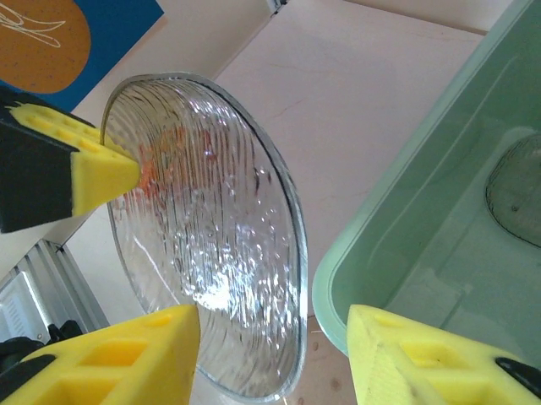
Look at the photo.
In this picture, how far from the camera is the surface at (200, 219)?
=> In camera coordinates, the surface at (200, 219) has a depth of 172 mm.
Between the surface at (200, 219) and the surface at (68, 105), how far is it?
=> Taking depth into account, the surface at (68, 105) and the surface at (200, 219) are 537 mm apart.
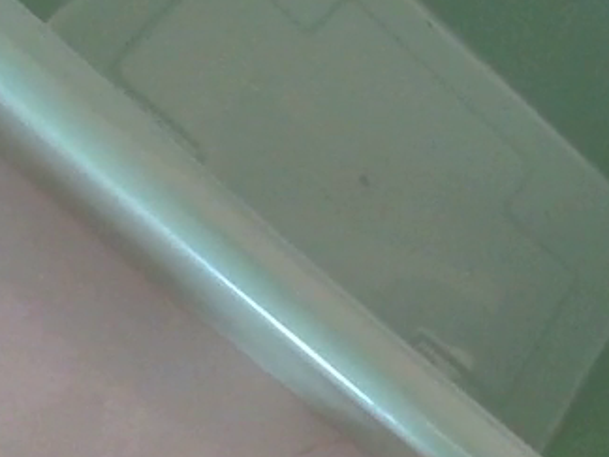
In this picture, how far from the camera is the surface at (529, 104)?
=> In camera coordinates, the surface at (529, 104) has a depth of 401 mm.
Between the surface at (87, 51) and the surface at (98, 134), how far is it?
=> Taking depth into account, the surface at (98, 134) and the surface at (87, 51) are 220 mm apart.
